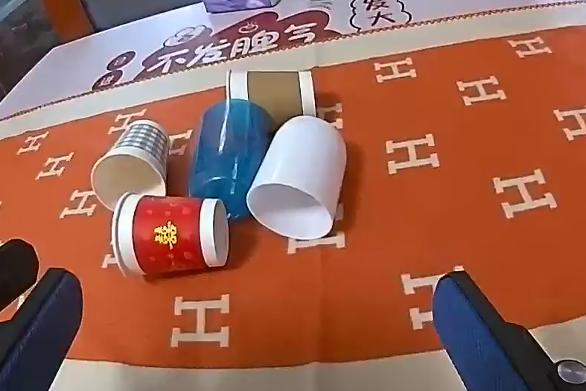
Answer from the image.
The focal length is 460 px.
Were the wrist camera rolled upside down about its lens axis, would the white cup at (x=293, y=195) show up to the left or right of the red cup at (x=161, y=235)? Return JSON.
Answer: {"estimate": "left"}
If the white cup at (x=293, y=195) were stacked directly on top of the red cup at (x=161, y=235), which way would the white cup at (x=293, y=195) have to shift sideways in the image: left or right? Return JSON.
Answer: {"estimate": "left"}
